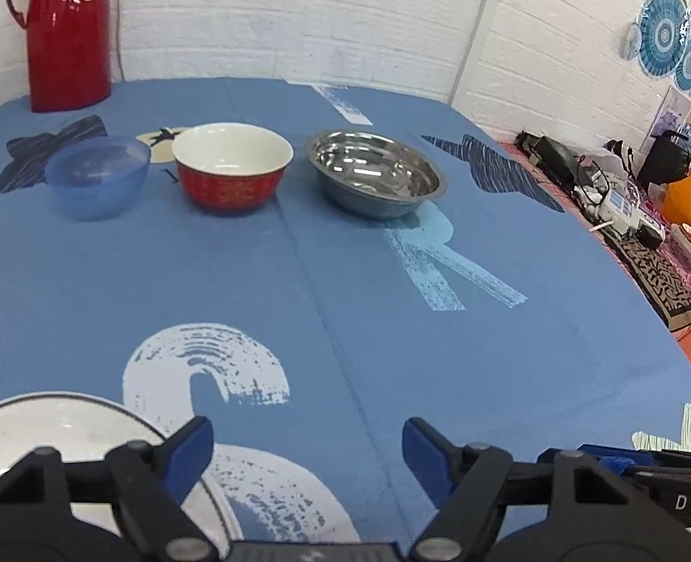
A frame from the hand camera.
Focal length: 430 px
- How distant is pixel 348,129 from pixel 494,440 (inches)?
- 13.9 inches
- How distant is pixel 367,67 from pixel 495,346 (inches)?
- 25.4 inches
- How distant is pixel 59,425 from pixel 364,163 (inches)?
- 15.2 inches
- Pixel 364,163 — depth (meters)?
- 0.457 meters
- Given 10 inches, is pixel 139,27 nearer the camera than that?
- no
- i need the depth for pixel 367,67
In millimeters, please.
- 767 millimeters
